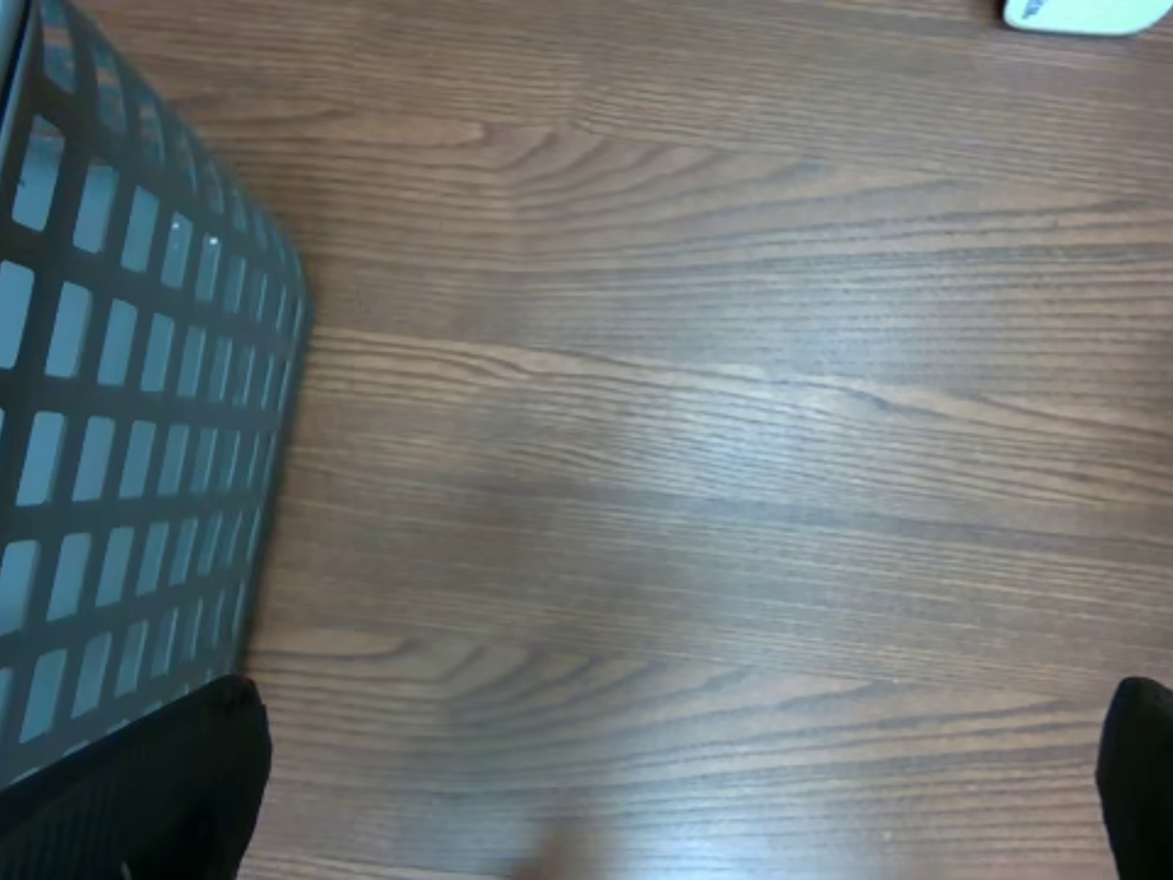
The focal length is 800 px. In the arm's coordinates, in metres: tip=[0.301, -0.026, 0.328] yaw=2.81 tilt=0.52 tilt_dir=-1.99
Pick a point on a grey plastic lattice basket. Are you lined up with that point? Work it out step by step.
Grey plastic lattice basket: pixel (98, 306)
Where the gripper would land: (633, 543)
Offset right in the image: about -0.160 m
Offset up in the image: about 0.080 m
Image right, in the arm's axes = (cos(yaw), sin(yaw)) = (cos(2.81), sin(2.81)) = (-0.946, 0.326)
Image up, in the arm's axes = (-sin(yaw), cos(yaw)) = (-0.326, -0.946)
Move = offset right * image right + offset up * image up = -0.160 * (-0.946, 0.326) + 0.080 * (-0.326, -0.946) = (0.125, -0.128) m
New position = tip + move = (0.301, -0.026) + (0.125, -0.128) = (0.426, -0.154) m
Length of the move = sqrt(0.125^2 + (-0.128)^2) = 0.179 m
Lined up (within 0.02 m)? 0.179 >= 0.02, so no
